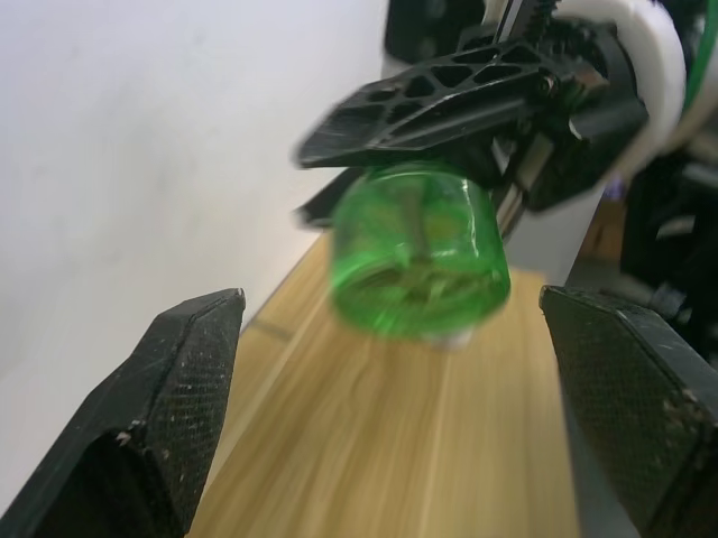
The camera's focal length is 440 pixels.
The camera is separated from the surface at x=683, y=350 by 67 mm.
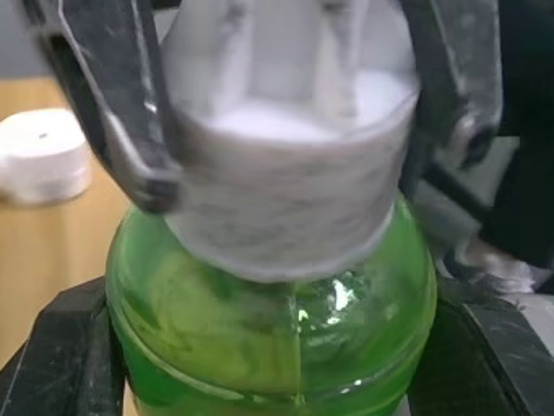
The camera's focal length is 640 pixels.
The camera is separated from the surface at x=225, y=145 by 55 mm.
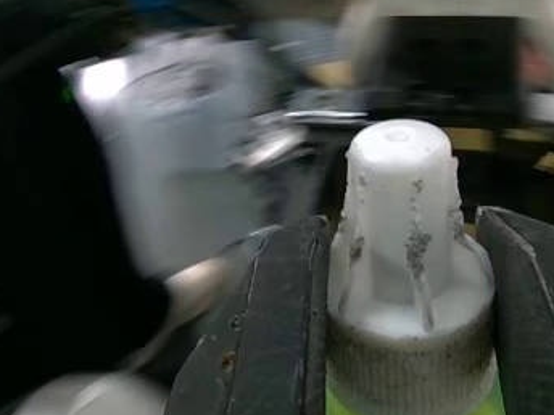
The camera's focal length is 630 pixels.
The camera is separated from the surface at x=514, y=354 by 78 mm.
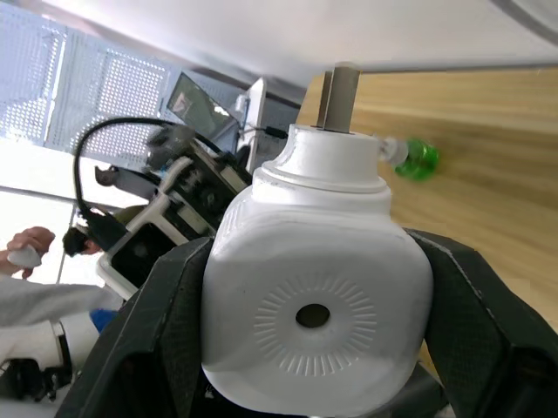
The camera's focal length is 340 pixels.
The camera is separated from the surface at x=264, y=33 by 572 mm.
